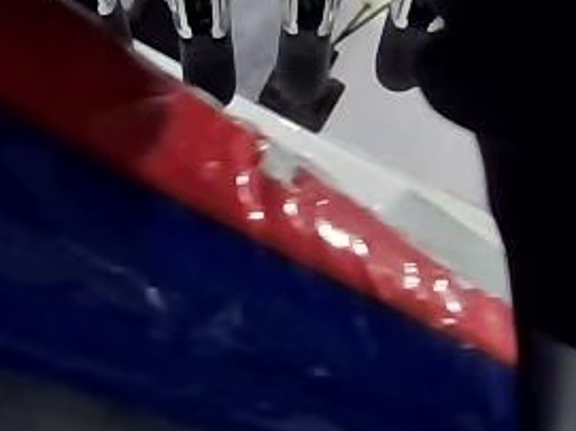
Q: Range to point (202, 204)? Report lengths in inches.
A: 2.9 inches
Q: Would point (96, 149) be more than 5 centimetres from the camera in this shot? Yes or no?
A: Yes
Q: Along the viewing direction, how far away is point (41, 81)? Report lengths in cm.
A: 6.7 centimetres
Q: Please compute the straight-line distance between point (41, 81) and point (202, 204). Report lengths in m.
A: 0.021 metres
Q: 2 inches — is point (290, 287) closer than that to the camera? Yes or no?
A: No
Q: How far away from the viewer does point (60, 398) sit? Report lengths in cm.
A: 7.6 centimetres
